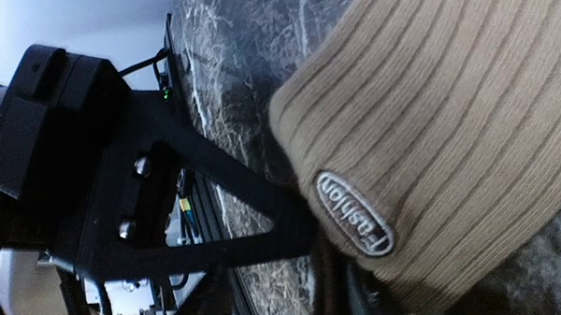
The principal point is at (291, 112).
Suppose the fingertips of the gripper sit at the origin. Along the camera axes, x right, y down, z forward, where is the tan sock, in millimetres?
(33, -48, -25)
How far and in which direction is the oval label from the gripper's fingertips? Give it as x, y, z in millimetres using camera axes x right, y down, z forward.
(18, -23, -11)
